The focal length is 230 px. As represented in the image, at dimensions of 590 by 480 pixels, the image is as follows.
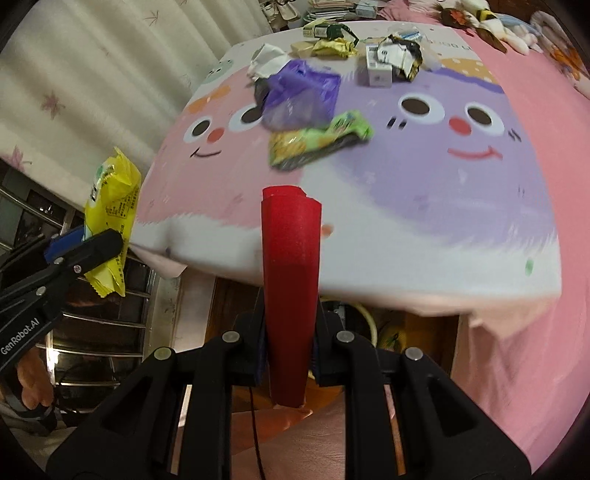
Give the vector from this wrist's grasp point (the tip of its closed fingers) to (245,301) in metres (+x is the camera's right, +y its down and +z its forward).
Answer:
(-0.177, 0.244, 0.748)

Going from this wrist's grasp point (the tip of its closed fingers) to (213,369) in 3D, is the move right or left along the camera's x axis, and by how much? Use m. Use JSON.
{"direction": "left", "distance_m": 0.025}

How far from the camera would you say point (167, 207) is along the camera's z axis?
0.309 m

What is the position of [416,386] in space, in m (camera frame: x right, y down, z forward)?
(0.039, 0.047, 0.049)

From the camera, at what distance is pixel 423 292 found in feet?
0.547

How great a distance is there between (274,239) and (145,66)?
62.2 centimetres

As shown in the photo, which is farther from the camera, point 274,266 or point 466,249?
point 466,249

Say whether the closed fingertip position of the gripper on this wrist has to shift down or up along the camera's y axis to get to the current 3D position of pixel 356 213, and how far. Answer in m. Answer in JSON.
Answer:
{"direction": "up", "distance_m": 0.054}

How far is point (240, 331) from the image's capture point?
83 millimetres

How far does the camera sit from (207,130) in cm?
34.8

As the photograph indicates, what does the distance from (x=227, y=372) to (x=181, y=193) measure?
302mm

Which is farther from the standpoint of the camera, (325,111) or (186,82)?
(186,82)

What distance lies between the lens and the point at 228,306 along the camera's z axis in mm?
894

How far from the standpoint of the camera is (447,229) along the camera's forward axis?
0.174 metres

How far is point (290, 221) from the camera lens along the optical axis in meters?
0.072

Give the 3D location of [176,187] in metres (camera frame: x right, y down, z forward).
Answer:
(-0.176, -0.071, 0.319)

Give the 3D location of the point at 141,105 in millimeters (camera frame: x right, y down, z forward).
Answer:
(-347, -298, 386)

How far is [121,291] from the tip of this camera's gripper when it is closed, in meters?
0.126

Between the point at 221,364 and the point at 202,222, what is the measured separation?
0.234 meters

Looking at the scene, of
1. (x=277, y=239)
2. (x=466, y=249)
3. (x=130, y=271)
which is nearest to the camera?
(x=277, y=239)

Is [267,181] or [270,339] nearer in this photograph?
[270,339]

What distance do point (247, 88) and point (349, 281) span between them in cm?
38.5

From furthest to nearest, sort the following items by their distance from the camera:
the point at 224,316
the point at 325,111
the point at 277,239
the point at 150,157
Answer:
the point at 224,316 → the point at 150,157 → the point at 325,111 → the point at 277,239

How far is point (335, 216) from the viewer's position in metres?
0.216

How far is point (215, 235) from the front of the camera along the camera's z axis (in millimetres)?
258

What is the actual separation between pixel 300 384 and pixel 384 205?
0.174m

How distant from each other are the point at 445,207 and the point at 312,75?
0.255 meters
